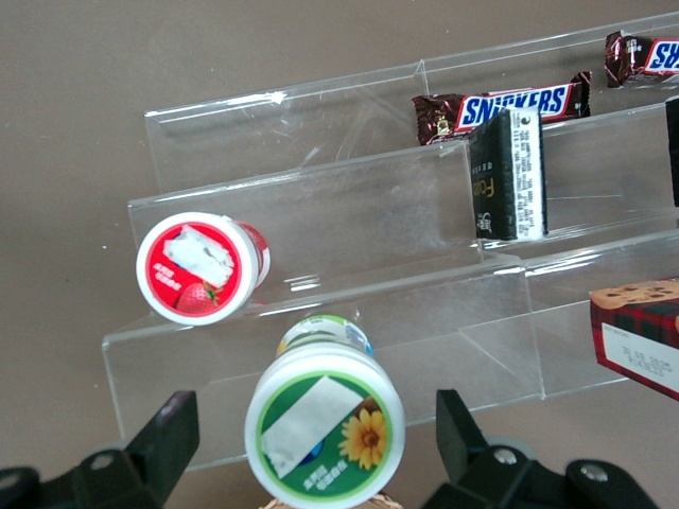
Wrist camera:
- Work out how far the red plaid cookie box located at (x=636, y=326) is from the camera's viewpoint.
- ~187 millimetres
